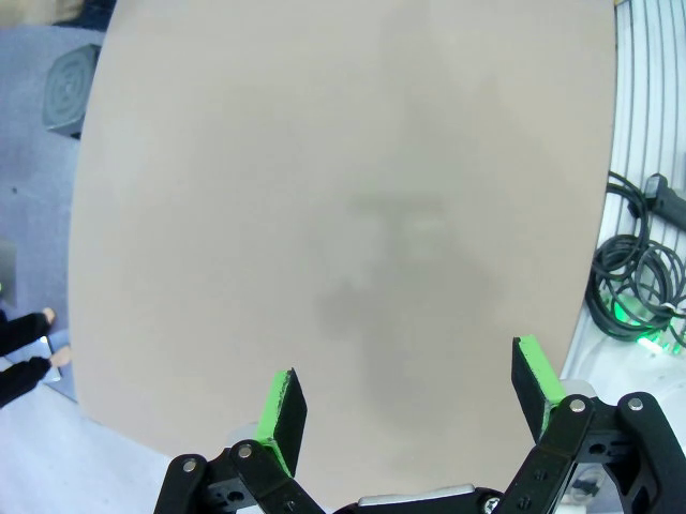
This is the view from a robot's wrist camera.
Estimate the camera's range to pixel (226, 191).
Its depth is about 0.376 meters.
How far is pixel (520, 21) away from pixel (655, 250)?
Best guess: 0.353 meters.
Measure pixel (385, 240) to pixel (145, 401), straight line.
Just about 0.359 meters.
Distance of pixel (520, 21) from the lens?
Roughly 0.313 meters.
Distance to pixel (145, 401) exceeds distance to pixel (497, 126) by how much?
0.095 meters.
What is the depth value of pixel (385, 240)?
It's about 0.363 meters away.
Pixel (655, 250) closer than 0.23 meters to the lens? True or false?
false
How far would I have to move to get from pixel (226, 191) to pixel (268, 337) in a straight line?
~0.156 meters
